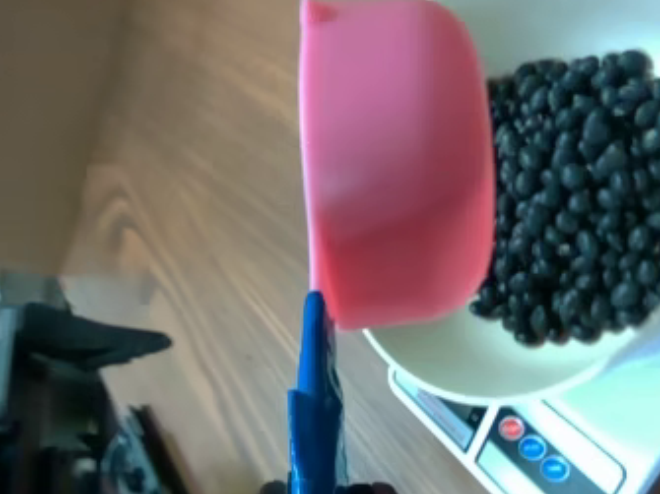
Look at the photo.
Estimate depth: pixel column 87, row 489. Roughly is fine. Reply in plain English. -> Close to 0.34m.
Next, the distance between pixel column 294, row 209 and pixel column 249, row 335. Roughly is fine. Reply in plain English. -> Straight line: 0.12m.
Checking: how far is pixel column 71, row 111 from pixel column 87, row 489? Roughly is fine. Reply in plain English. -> 0.69m
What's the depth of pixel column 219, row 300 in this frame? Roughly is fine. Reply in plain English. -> Maybe 0.59m.
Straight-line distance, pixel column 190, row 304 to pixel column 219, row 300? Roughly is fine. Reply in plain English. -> Somewhere around 0.06m.
